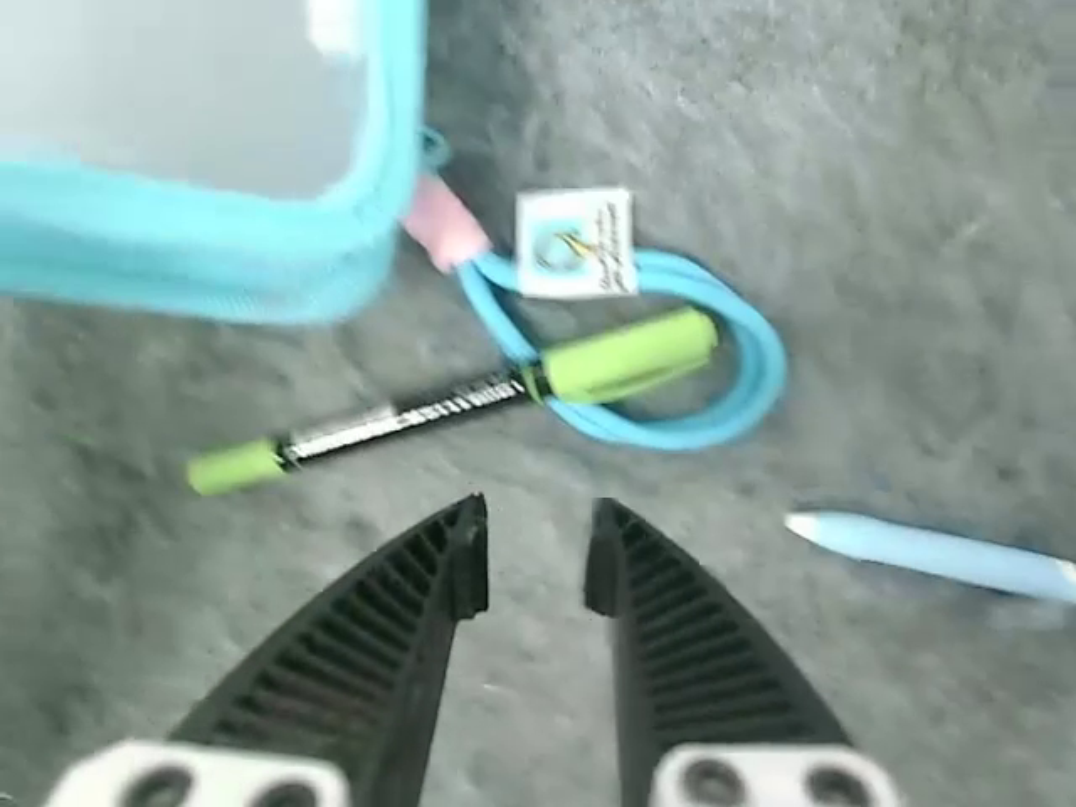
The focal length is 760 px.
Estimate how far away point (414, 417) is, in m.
0.203
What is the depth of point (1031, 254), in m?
0.197
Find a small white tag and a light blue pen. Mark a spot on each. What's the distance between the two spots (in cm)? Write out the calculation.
Small white tag: at (572, 241), depth ~ 19.7 cm
Light blue pen: at (942, 552), depth ~ 19.8 cm
Difference in the image plane ~ 12.6 cm
Depth difference = 19.8 - 19.7 = 0.1 cm
Total distance = sqrt(difference in the image plane**2 + depth difference**2) = sqrt(12.6**2 + 0.1**2) = 12.6 cm
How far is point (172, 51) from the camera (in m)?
0.197
